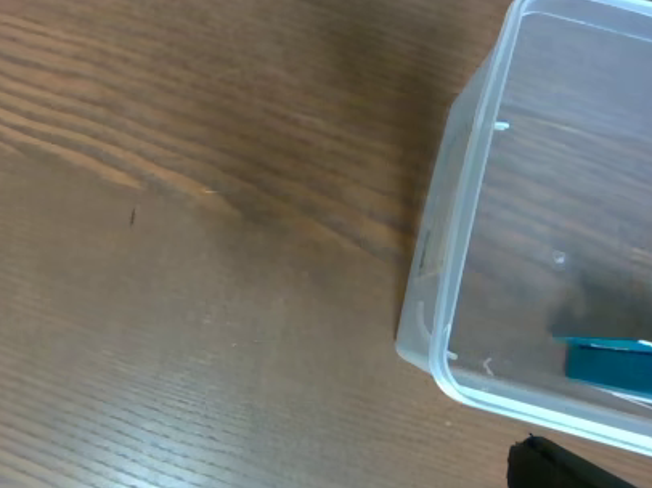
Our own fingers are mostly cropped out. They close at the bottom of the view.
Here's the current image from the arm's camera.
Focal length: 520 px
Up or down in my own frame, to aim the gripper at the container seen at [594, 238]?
Move the gripper down.
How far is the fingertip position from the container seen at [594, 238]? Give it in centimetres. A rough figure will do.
About 30 cm straight-line.
